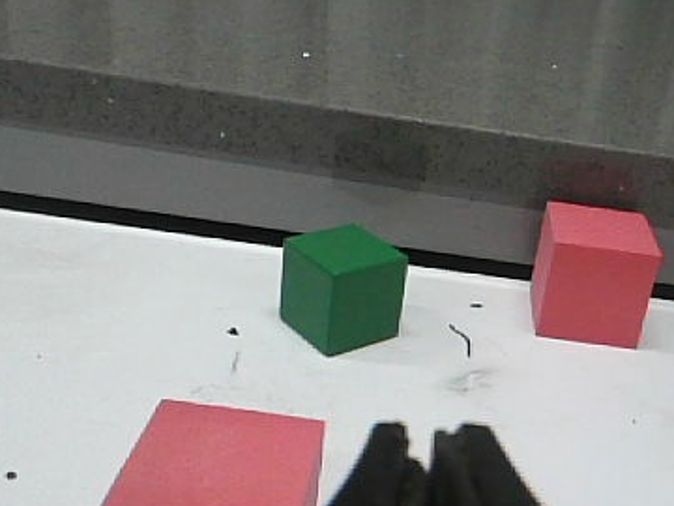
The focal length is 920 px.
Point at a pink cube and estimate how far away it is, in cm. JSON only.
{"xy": [600, 255], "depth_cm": 50.2}
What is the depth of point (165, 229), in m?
0.590
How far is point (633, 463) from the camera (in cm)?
43.3
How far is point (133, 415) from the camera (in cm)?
41.3
